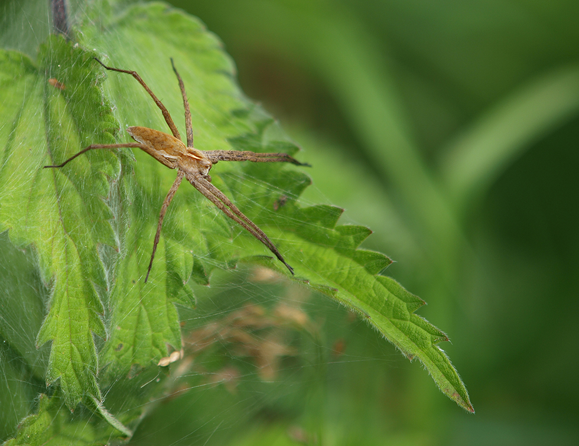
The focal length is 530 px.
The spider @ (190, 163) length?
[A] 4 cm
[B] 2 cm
A

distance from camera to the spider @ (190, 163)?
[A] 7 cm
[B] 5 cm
A

